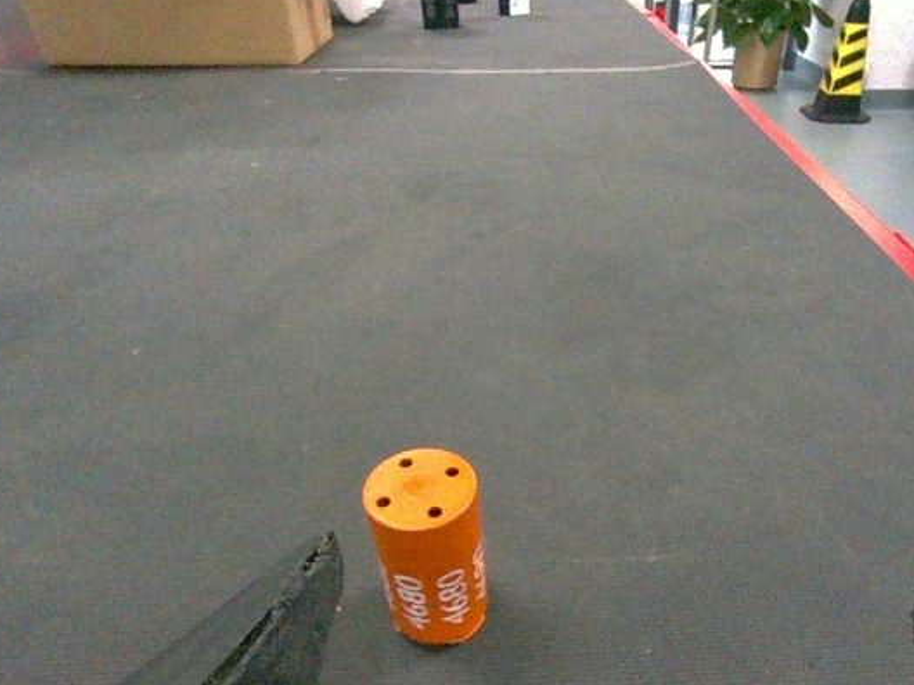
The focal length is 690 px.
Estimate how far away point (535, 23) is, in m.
1.663
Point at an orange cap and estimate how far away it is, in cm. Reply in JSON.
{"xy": [428, 547], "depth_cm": 26.4}
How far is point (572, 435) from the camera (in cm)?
42.3
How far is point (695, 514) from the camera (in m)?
0.371
